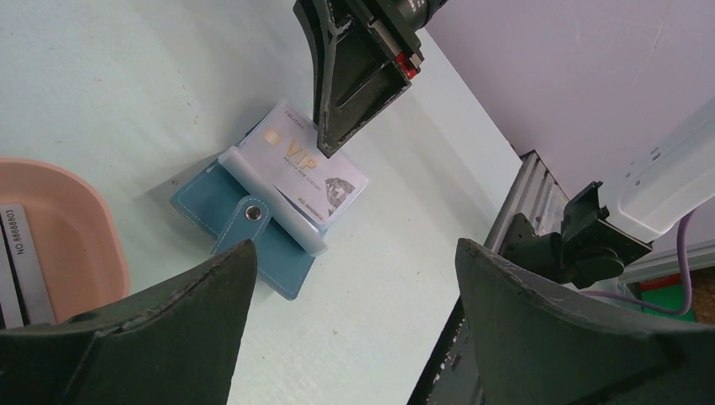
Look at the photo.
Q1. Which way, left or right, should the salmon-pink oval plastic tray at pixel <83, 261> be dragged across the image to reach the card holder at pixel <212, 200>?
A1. right

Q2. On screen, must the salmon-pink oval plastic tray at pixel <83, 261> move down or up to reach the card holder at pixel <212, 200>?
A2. up

